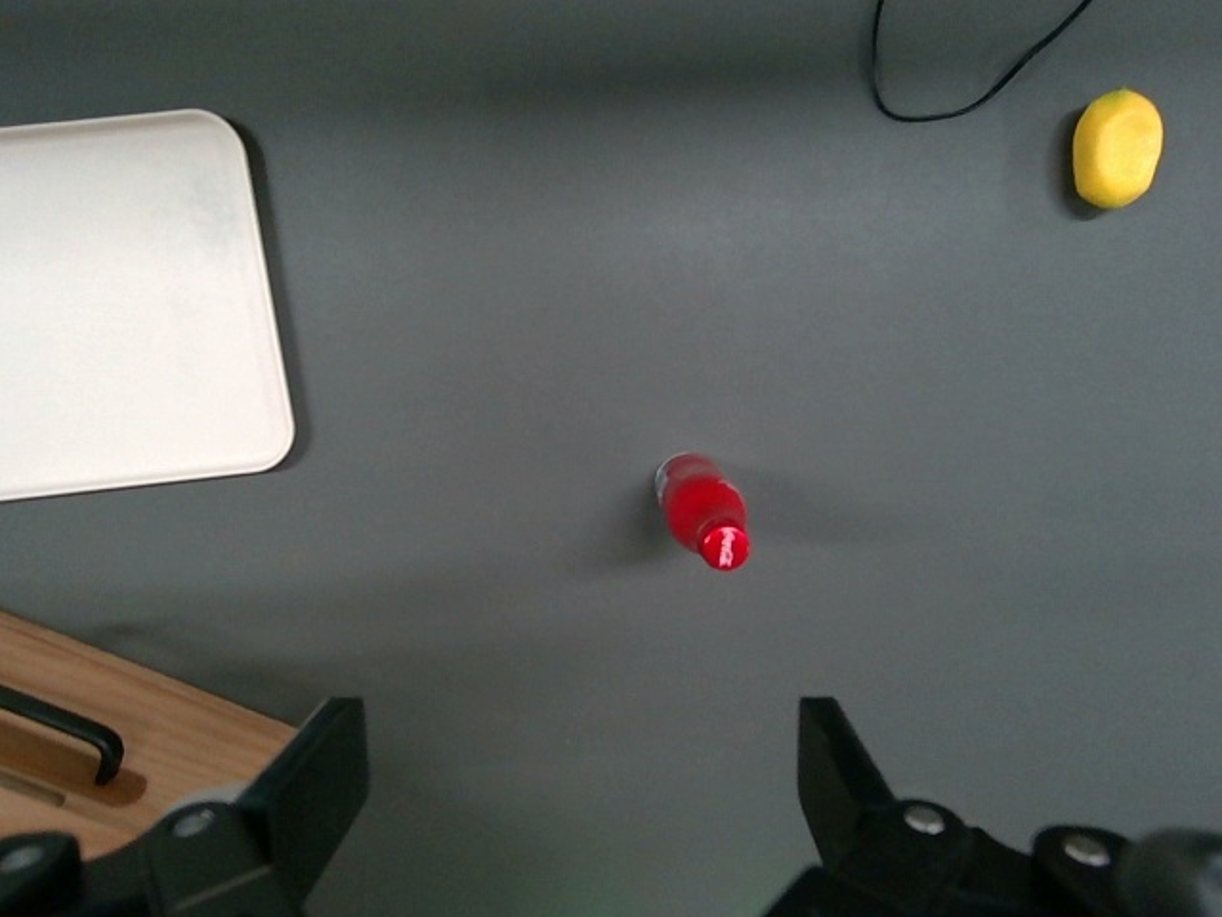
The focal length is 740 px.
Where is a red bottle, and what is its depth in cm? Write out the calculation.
Pixel: (701, 514)
Edges: (666, 525), (744, 499)
Apparent size = √((744 - 666)² + (525 - 499)²) = 82 px
Real size ≈ 5.4 cm
Distance from the camera = focal length · real size / apparent size = 740 · 5.4 / 82 = 48.7 cm
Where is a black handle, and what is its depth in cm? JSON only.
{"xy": [67, 726], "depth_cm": 47.5}
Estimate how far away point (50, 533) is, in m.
0.589
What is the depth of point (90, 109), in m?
0.537
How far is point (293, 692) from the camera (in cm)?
62.1
